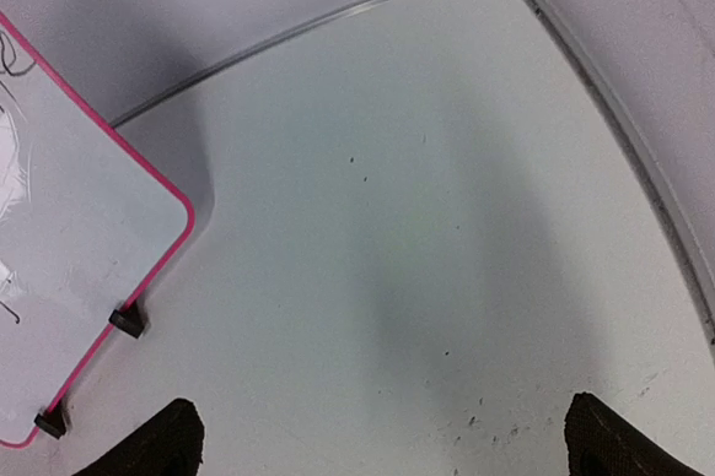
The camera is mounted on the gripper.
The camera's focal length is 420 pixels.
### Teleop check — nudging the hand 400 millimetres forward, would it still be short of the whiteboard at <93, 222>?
no

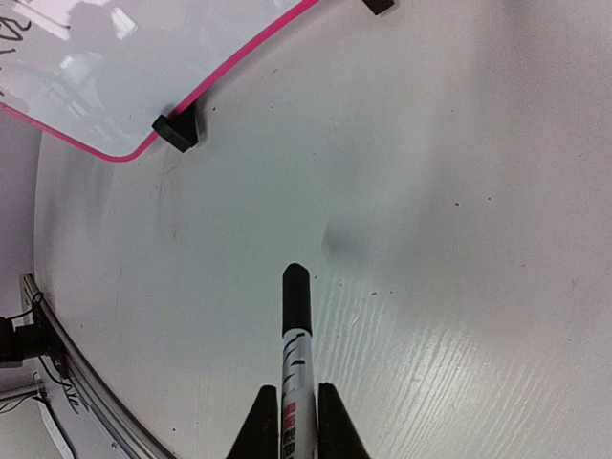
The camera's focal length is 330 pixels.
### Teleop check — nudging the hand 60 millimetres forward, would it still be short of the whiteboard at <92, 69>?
yes

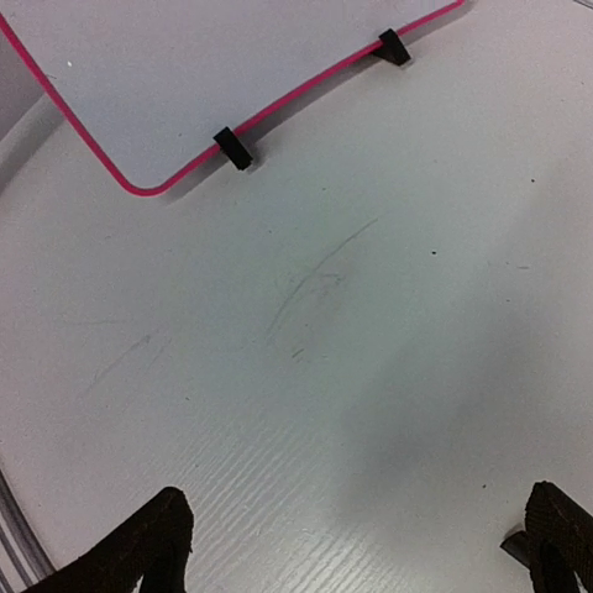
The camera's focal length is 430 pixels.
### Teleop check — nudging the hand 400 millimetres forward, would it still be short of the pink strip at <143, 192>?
no

